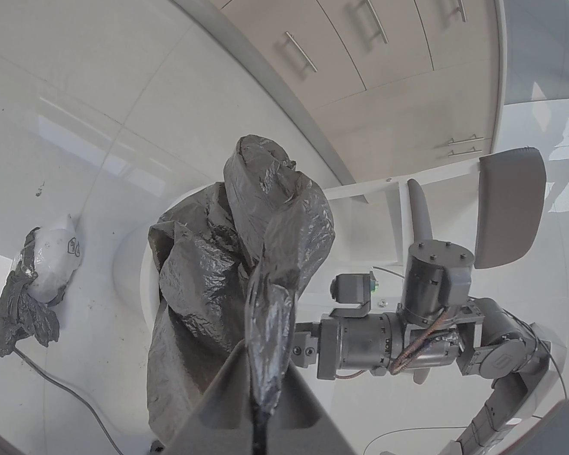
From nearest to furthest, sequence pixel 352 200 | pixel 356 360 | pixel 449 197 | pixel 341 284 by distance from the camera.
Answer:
pixel 356 360 < pixel 341 284 < pixel 449 197 < pixel 352 200

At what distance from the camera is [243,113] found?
0.65 m

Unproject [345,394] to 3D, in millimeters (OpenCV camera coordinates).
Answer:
(367, 927, 1063)

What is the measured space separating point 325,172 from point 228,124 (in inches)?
25.95

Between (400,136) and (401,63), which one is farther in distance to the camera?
(400,136)

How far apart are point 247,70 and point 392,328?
848 mm

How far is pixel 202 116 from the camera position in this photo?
1.680ft

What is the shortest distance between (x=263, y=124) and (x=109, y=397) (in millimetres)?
853

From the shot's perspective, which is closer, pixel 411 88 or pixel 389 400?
pixel 411 88

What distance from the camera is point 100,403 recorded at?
247 millimetres

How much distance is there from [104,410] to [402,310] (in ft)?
1.65

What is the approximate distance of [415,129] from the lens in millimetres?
764

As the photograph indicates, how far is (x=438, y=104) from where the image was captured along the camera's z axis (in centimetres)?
63.4

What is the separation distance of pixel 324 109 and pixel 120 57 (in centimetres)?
66.0

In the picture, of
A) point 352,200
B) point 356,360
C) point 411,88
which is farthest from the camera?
point 352,200

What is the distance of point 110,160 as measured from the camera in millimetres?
324

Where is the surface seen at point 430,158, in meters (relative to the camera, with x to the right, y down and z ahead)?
(0.663, -0.307, 0.900)

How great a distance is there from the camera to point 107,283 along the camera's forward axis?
30.7 cm

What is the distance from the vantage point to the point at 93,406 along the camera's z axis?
0.769 feet

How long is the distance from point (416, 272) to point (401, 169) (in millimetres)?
1011

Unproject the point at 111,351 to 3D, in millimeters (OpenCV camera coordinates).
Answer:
(-299, 224, 290)

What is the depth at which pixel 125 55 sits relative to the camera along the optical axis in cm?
33.5

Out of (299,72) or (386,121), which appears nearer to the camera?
(299,72)
